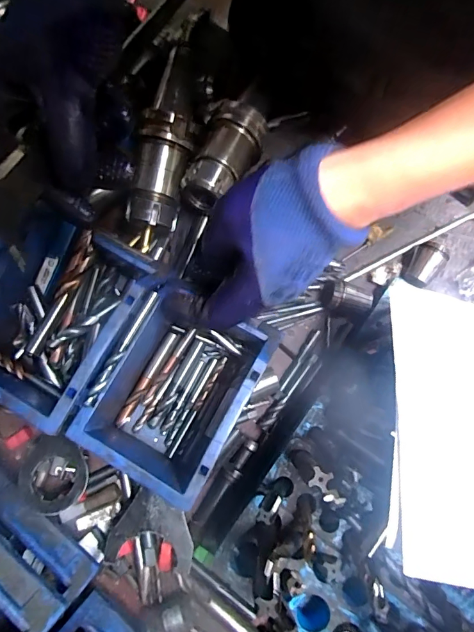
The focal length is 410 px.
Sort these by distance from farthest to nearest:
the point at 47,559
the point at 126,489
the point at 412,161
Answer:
the point at 126,489
the point at 47,559
the point at 412,161

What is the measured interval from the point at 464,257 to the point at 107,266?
0.351 metres

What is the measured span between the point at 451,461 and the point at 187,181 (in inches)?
13.41

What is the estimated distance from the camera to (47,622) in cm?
27.0

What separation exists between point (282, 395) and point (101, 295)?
0.189m

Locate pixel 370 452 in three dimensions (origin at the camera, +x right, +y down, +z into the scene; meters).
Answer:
(0.107, 0.109, 0.327)

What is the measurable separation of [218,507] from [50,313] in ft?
0.725

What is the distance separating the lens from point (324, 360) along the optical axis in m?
0.395

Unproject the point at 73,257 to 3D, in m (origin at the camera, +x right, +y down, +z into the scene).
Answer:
(-0.132, -0.047, 0.331)

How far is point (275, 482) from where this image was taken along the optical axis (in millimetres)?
329

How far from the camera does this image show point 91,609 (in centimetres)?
33.1

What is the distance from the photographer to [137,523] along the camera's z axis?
34.7 centimetres

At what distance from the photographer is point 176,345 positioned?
36.5cm

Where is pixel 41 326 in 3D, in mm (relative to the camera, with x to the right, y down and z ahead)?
(-152, 8, 318)

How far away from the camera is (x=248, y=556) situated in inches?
12.92

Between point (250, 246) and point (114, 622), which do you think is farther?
point (114, 622)

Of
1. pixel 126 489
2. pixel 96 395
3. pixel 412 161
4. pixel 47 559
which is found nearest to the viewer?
pixel 412 161

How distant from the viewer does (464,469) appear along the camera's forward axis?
0.344 m

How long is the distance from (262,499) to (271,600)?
8.5cm

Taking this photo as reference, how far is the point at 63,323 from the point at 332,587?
0.954 feet

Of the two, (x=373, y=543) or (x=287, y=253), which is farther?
(x=373, y=543)

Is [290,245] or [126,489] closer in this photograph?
[290,245]

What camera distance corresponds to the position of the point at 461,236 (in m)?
0.421
